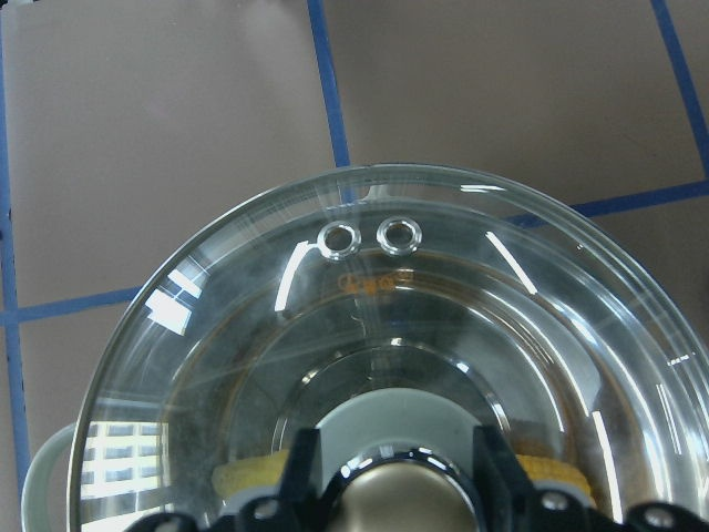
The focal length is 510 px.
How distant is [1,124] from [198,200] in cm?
16.4

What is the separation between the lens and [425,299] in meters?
0.252

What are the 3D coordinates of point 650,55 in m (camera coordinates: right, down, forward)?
(0.200, -0.143, 0.352)

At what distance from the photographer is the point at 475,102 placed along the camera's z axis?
0.354 meters

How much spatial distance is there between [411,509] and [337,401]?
5.45 inches

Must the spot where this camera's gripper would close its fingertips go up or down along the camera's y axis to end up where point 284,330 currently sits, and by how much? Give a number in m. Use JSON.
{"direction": "up", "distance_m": 0.026}

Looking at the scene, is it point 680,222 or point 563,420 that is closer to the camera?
point 563,420

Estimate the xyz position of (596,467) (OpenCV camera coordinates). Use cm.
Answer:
(10.7, 9.3, 23.2)

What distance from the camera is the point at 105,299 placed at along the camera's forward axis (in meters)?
0.350

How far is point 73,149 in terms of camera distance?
1.208 feet

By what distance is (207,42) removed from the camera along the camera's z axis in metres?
0.374

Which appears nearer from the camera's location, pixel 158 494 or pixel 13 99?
pixel 158 494

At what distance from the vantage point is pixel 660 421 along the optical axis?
20.6 centimetres

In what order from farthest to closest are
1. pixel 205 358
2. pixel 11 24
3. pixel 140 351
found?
pixel 11 24
pixel 205 358
pixel 140 351

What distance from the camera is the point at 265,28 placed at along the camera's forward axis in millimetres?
373

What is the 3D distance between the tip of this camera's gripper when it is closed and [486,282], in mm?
106

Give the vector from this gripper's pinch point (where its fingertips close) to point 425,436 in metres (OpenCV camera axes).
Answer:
(0.009, -0.006, 0.001)

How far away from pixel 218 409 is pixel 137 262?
155 mm

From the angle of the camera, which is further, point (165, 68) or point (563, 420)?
point (165, 68)

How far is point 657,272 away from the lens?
0.329 m

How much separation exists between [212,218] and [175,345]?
0.480 feet

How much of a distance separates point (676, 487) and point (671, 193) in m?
0.210

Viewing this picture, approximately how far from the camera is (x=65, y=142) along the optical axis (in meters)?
0.369

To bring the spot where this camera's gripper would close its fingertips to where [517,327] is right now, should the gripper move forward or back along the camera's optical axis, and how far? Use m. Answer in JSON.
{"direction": "forward", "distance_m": 0.082}

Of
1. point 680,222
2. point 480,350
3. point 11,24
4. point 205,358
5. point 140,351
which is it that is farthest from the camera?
point 11,24

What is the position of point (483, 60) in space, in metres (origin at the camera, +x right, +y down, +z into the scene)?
(0.086, -0.142, 0.359)

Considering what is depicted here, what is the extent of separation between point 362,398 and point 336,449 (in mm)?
18
